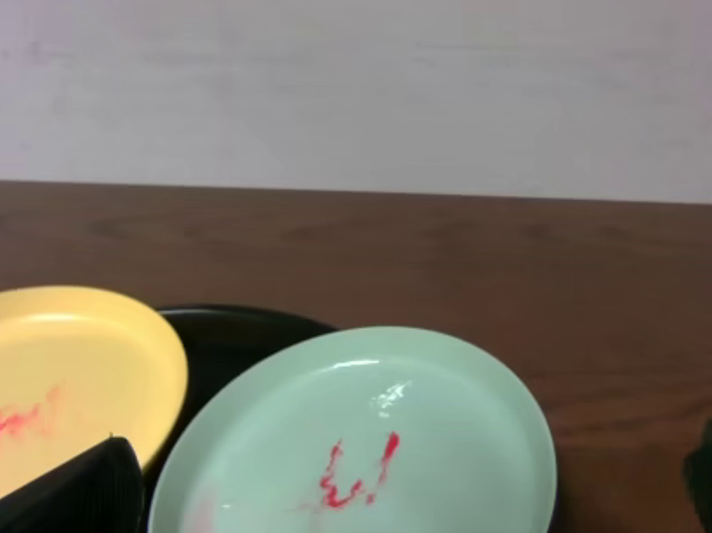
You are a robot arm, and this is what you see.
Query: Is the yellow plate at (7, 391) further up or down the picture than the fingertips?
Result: up
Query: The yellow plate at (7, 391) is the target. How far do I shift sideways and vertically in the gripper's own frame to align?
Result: left by 22.3 cm and down by 12.2 cm
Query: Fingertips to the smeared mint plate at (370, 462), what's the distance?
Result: roughly 19.4 cm
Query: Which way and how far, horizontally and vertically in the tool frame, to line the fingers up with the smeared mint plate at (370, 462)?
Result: left by 1.6 cm and down by 13.2 cm
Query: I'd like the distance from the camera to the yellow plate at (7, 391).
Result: roughly 31.4 cm
